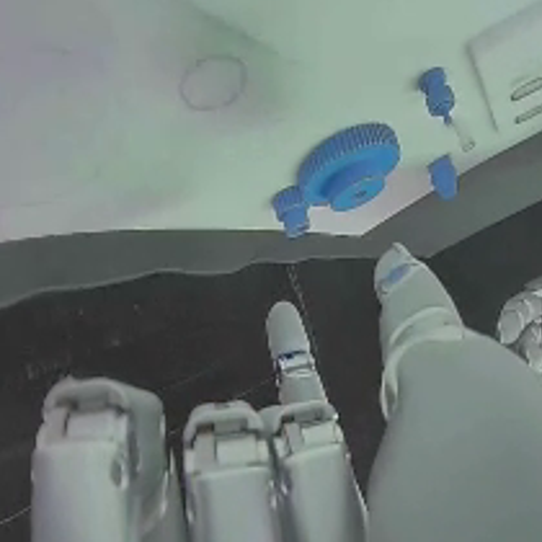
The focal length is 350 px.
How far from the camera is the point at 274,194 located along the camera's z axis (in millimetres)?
224

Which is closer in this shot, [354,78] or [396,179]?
[354,78]

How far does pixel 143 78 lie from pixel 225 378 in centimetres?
78.1

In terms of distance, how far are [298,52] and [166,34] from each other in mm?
47

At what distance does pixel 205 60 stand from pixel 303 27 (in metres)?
0.033

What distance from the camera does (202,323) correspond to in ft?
2.845

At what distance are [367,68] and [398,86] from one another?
26 mm

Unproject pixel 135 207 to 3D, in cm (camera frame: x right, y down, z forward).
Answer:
(-6.8, -2.6, 17.6)

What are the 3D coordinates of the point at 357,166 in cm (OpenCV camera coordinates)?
(4.5, -4.7, 18.7)

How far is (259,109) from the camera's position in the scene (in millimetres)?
146

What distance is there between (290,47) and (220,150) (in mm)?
55

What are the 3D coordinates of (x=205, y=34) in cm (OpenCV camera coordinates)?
(-2.3, -5.8, 10.4)

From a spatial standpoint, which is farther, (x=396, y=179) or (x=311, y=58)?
(x=396, y=179)

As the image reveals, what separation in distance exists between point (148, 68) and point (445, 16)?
0.354 ft

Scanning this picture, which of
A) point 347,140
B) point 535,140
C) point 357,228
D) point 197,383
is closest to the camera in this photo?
point 347,140

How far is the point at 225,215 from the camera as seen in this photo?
225mm

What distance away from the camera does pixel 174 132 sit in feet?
0.458

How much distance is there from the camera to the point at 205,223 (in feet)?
0.731

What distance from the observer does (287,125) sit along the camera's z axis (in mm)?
162

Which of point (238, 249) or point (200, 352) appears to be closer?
point (238, 249)

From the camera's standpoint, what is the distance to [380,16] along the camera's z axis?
0.373 feet

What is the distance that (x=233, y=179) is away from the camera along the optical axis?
0.191 meters

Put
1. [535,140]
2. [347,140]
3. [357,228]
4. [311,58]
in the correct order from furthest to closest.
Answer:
[357,228]
[535,140]
[347,140]
[311,58]
